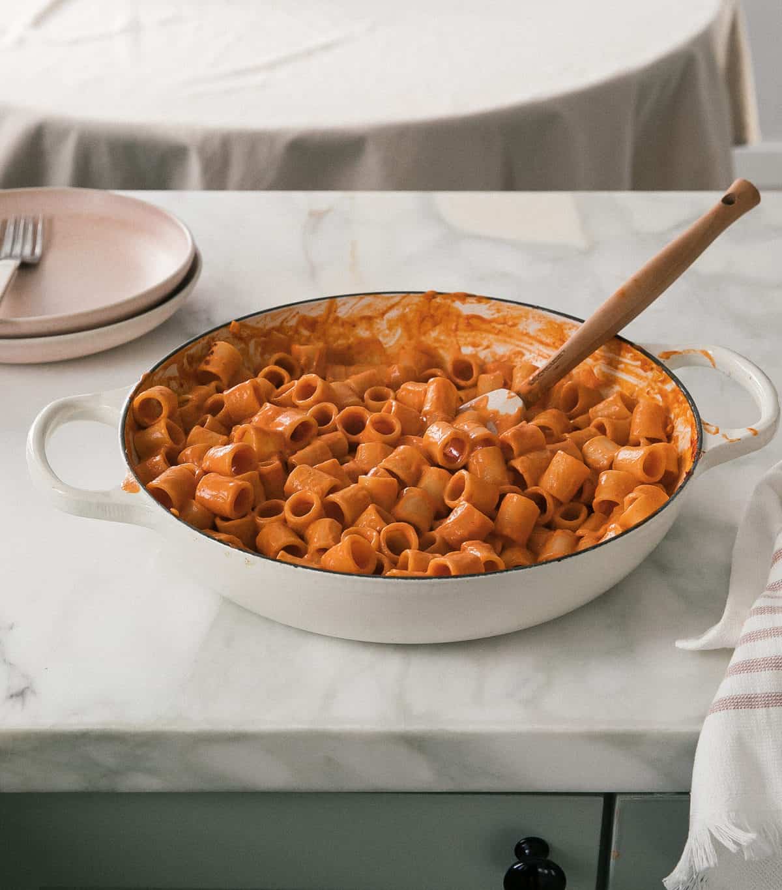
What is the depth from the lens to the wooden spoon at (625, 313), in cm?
88.9
